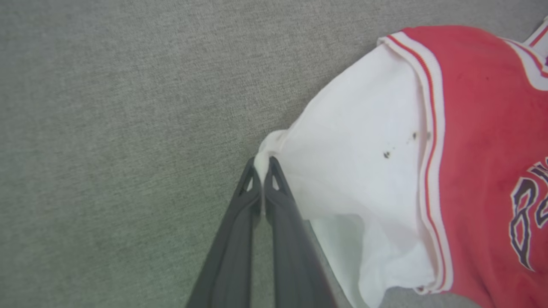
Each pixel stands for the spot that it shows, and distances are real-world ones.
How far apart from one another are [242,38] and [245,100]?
0.042 metres

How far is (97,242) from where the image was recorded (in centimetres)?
10.4

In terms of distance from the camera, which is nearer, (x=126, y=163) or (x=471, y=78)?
(x=126, y=163)

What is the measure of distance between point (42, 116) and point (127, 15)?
0.077 m

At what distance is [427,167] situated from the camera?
130mm

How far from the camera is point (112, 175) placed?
4.29 inches

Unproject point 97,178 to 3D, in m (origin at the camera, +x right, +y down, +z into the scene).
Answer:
(-0.093, 0.016, 0.108)

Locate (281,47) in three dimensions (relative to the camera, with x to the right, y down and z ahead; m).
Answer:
(0.006, -0.066, 0.136)

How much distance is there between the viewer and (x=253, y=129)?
12.4 centimetres

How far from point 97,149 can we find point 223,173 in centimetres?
6.8

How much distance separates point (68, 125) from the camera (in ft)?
0.358

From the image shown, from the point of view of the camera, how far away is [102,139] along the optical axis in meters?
0.111

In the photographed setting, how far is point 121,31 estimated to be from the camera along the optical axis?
12.3cm

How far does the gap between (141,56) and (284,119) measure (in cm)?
9.3

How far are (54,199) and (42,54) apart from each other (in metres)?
0.085

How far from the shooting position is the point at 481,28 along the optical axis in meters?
0.167

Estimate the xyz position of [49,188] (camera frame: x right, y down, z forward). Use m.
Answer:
(-0.117, 0.021, 0.103)

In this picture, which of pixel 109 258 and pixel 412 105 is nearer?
pixel 109 258

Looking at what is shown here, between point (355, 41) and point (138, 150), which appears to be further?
point (355, 41)

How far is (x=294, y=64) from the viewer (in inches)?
5.32

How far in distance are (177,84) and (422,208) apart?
16.8 cm
